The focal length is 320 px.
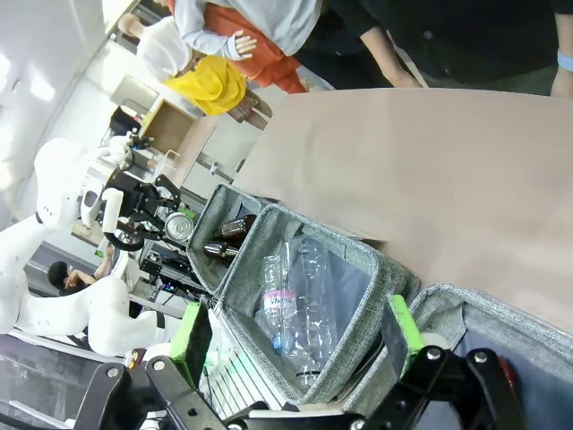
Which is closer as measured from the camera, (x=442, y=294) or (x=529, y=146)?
(x=442, y=294)

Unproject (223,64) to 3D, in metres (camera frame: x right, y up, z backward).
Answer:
(-0.455, 1.122, -2.098)

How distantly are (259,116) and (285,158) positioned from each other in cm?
159.7

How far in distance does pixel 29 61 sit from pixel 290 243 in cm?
369.3

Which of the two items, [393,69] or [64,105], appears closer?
[393,69]

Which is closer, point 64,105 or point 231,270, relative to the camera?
point 231,270

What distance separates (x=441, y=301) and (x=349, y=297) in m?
0.18

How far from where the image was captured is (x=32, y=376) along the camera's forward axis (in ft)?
9.01

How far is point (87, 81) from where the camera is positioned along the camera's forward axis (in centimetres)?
391.2

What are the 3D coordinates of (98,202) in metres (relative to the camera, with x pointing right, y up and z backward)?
(-0.347, 0.036, -0.526)

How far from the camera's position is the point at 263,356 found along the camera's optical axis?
46.4 cm

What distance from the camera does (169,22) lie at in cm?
186.5

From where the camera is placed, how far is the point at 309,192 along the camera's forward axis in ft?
2.27

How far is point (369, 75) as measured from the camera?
1.08m

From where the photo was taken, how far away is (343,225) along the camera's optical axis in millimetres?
570

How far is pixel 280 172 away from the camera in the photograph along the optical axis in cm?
81.7

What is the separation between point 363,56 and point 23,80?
3587mm

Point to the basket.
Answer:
[466, 301]
